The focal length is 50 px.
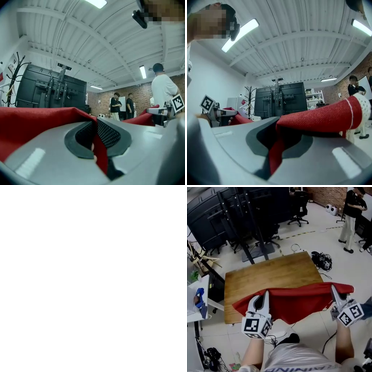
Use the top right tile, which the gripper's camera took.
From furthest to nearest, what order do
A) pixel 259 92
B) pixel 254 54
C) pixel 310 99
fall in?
pixel 310 99 > pixel 254 54 > pixel 259 92

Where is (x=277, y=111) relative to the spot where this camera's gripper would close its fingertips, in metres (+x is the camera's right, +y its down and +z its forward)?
(-0.039, 0.310, 0.917)

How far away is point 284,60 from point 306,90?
2323 mm

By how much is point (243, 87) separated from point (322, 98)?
4220 millimetres

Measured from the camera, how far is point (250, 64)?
198.8cm

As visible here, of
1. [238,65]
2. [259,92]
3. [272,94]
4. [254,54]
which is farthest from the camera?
[238,65]

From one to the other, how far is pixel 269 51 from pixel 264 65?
70.5 centimetres

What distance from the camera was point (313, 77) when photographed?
3115 millimetres

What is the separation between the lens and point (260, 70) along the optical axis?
241.7cm

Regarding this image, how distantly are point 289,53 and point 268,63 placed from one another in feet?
2.908

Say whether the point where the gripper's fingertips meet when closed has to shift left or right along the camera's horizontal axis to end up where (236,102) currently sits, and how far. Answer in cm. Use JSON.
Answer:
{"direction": "left", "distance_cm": 127.1}

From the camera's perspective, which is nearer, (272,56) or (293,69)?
(272,56)

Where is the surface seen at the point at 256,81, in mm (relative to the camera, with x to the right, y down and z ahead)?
(-1317, -593, 2932)

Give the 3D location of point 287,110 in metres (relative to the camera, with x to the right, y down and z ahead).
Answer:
(0.158, 0.339, 1.001)

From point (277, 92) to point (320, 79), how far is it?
11.872ft

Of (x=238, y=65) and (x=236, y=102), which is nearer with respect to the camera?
(x=236, y=102)

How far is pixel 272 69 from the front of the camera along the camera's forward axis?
7.820 ft

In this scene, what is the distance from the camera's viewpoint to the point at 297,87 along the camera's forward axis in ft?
3.519

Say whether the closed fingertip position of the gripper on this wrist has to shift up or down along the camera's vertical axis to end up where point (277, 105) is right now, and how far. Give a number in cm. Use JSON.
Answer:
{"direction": "down", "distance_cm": 19.6}

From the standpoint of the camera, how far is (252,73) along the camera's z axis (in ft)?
8.408

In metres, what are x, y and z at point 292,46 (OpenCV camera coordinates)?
(0.388, -1.417, 1.321)

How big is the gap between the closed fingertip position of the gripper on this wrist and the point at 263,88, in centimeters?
129.4

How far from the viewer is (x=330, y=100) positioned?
329.1 centimetres

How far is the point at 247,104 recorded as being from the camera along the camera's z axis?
1.203 meters

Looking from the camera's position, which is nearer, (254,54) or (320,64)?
(254,54)

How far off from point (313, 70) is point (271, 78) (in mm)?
2404

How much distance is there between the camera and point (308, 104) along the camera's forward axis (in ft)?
12.156
